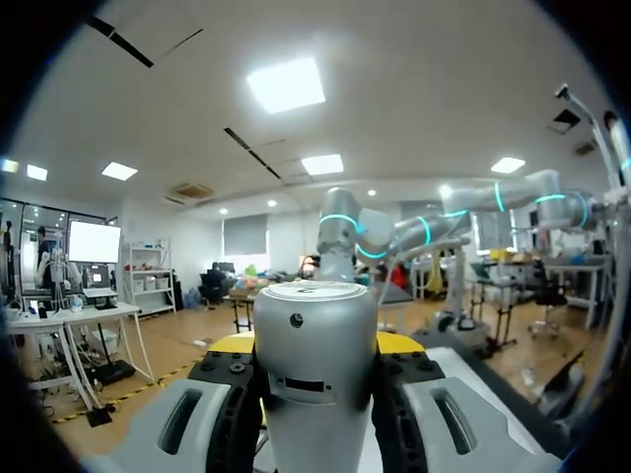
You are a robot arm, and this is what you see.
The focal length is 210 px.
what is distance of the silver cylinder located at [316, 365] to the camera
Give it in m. 0.07
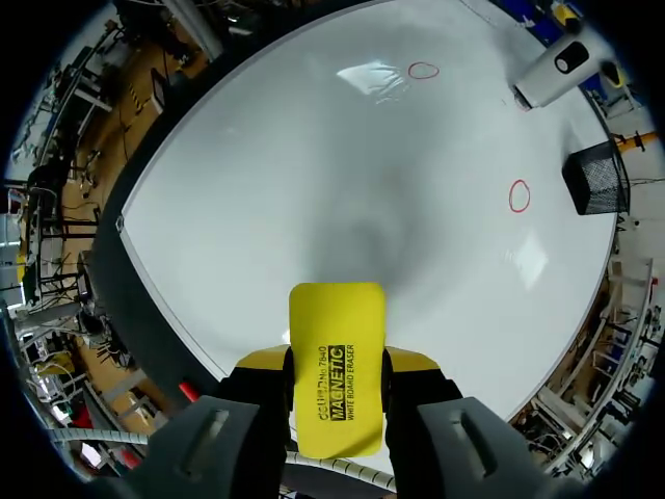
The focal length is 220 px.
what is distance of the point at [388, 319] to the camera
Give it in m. 0.17
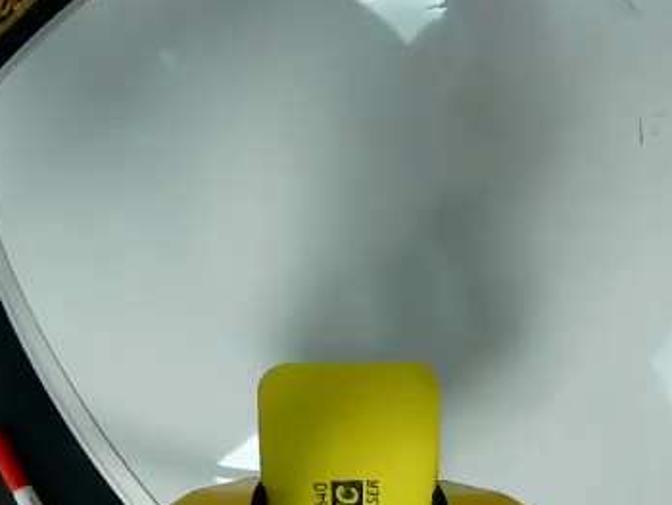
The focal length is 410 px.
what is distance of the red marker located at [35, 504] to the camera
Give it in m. 0.15
